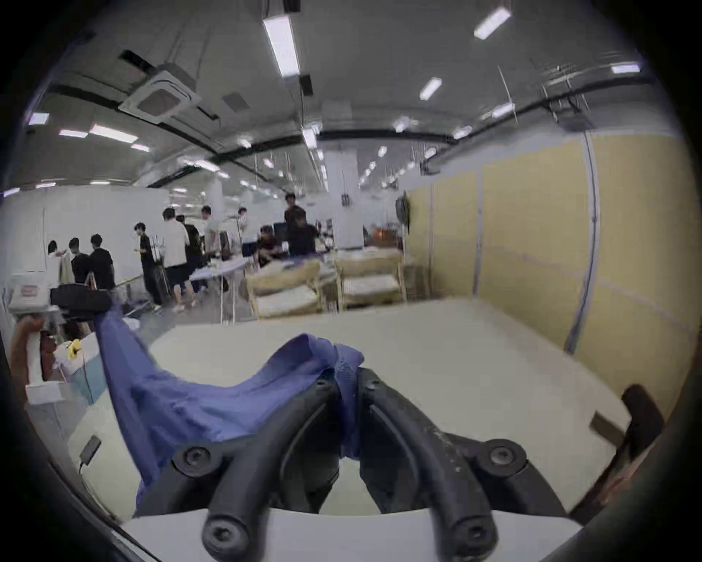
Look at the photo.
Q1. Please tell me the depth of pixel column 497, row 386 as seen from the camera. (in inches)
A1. Somewhere near 19.1 inches.

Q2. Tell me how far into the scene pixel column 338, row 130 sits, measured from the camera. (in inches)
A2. I'd estimate 202.6 inches.

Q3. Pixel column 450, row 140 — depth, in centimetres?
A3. Close to 545.7 centimetres.

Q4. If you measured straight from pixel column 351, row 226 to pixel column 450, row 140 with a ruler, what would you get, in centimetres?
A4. 466.3 centimetres or so.

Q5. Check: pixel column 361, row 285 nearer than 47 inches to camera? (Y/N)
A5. N

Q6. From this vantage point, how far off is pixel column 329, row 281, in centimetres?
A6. Approximately 202.2 centimetres.

